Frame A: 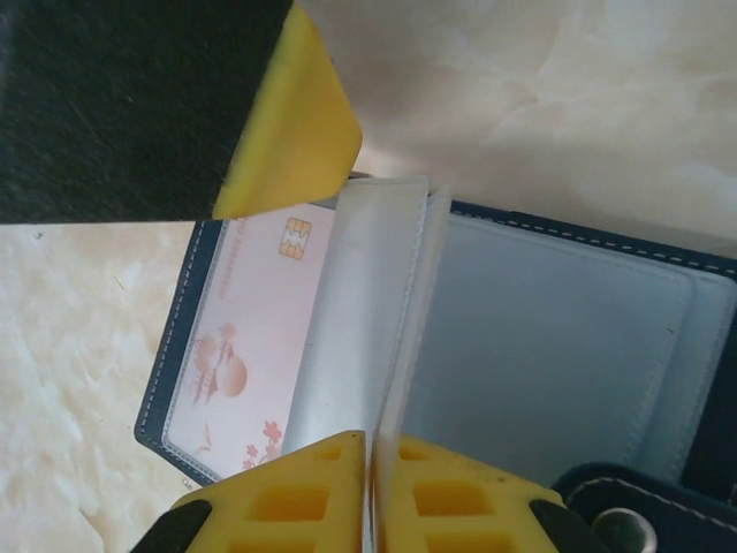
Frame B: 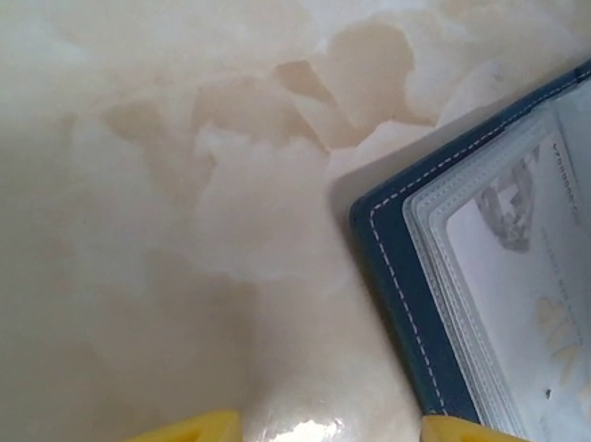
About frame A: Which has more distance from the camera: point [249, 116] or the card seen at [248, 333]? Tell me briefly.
Farther: the card seen at [248, 333]
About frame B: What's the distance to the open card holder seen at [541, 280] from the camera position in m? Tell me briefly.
It's about 0.137 metres away.
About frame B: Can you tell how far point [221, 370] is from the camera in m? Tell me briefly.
Roughly 0.103 metres from the viewpoint.
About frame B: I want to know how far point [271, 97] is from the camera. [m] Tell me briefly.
Point [271, 97] sits about 0.112 metres away.
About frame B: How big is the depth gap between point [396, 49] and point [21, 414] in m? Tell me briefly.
Point [396, 49] is farther by 0.045 metres.
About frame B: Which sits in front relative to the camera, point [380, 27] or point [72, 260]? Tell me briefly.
Point [72, 260] is closest.
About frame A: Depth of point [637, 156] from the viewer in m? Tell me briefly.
The depth is 0.101 metres.
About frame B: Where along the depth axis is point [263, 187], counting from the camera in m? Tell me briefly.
Roughly 0.110 metres.
